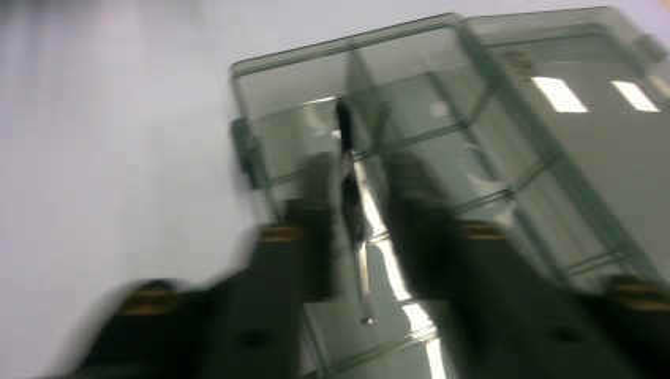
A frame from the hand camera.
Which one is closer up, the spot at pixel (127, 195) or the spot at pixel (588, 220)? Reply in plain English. Going with the spot at pixel (588, 220).
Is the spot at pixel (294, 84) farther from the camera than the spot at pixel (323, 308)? Yep
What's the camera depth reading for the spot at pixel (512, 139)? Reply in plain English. 18.1 centimetres or so.
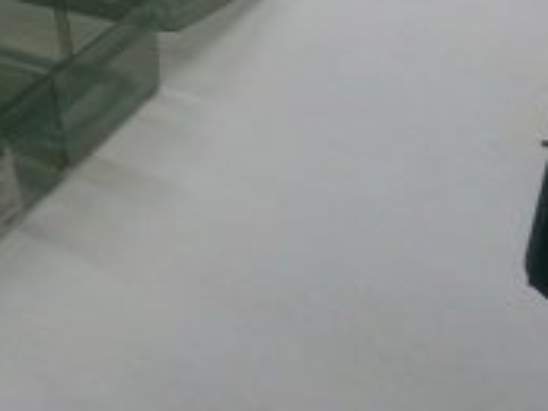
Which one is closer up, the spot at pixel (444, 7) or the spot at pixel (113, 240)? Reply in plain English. Going with the spot at pixel (113, 240).
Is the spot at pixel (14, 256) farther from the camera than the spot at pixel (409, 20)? Nope
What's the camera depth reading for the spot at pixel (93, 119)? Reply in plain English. 23.4 centimetres or so.
